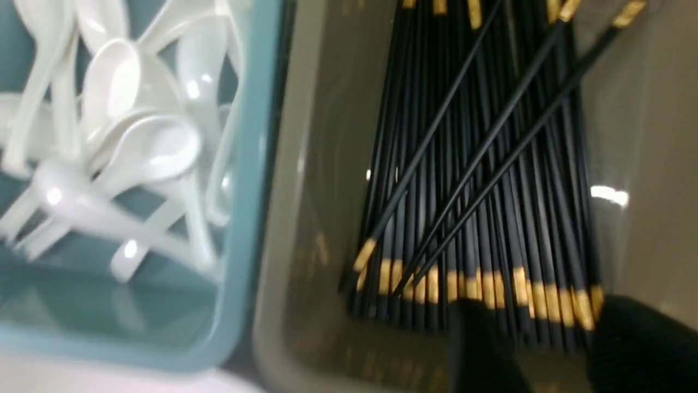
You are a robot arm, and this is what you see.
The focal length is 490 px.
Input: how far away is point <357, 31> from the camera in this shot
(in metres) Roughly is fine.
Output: About 0.26 metres from the camera.
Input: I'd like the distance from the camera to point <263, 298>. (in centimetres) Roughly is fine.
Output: Roughly 24 centimetres from the viewpoint.
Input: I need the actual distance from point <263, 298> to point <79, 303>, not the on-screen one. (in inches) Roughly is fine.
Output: ~5 inches
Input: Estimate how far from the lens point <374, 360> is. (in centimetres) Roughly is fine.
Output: It's roughly 26 centimetres from the lens.
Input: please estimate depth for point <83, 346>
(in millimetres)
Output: Point <83, 346> sits about 249 millimetres away.
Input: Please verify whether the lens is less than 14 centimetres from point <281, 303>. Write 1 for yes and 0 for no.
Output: 0
